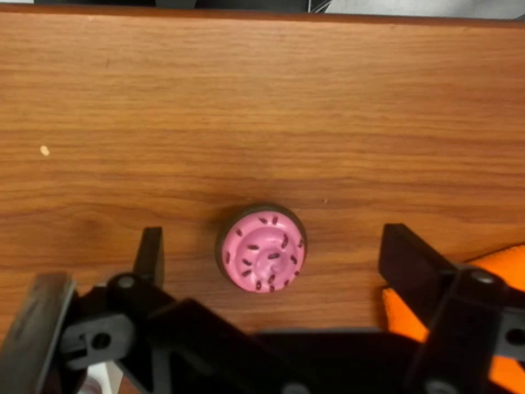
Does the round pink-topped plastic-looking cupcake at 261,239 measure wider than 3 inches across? no
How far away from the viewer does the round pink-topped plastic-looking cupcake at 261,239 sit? 21.5 centimetres
